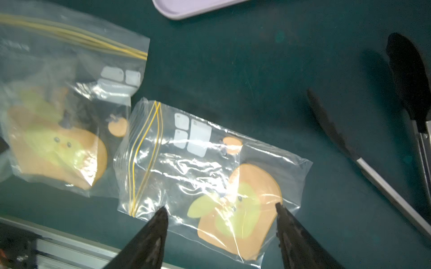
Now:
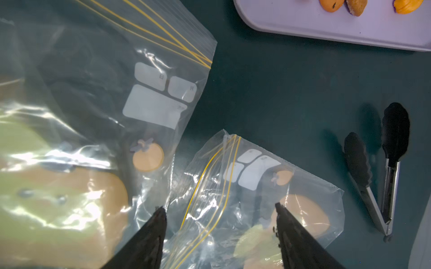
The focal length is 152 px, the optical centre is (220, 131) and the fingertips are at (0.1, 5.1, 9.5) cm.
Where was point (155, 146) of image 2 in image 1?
[122, 119]
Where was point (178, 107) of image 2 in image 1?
[128, 89]
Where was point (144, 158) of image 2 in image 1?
[116, 127]
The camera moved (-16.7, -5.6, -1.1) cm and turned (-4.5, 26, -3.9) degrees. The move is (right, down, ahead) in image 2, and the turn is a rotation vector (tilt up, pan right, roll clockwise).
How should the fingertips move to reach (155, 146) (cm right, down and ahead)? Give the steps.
In image 1: (122, 119)
Lens distortion: small
With the camera's turn undone = (122, 119) rotated by (4.5, -26, 3.9) degrees = (-32, 81)
Disparity in x = -32 - 155 = -187 px
Pixels from centre = -32 - 220 = -252 px
Depth = (focal length · move right - pixels from centre · move ahead) / disparity = (152 · (-16.7) - (-252) · (-1.1)) / (-187) = (-2538.4 - 277.2) / (-187) = -2815.6 / (-187) = 15.1 cm
Right of the camera ≈ -6.6 cm
Down from the camera ≈ 1.4 cm
Offset = (right, down, depth) - fingertips = (-6.6, 1.4, 15.1) - (0.1, 5.1, 9.5) = (-6.7, -3.7, 5.6) cm
Would closing now pinch that exact spot? no
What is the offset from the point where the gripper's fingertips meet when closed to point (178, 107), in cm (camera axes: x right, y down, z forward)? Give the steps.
In image 1: (128, 89)
Lens distortion: small
With the camera's turn undone = (128, 89) rotated by (4.5, -26, 3.9) degrees = (-17, 33)
Disparity in x = -17 - 178 = -195 px
Pixels from centre = -17 - 220 = -237 px
Depth = (focal length · move right - pixels from centre · move ahead) / disparity = (152 · (-16.7) - (-237) · (-1.1)) / (-195) = (-2538.4 - 260.7) / (-195) = -2799.1 / (-195) = 14.4 cm
Right of the camera ≈ -4.0 cm
Down from the camera ≈ -2.1 cm
Offset = (right, down, depth) - fingertips = (-4.0, -2.1, 14.4) - (0.1, 5.1, 9.5) = (-4.1, -7.2, 4.9) cm
Would closing now pinch that exact spot? no
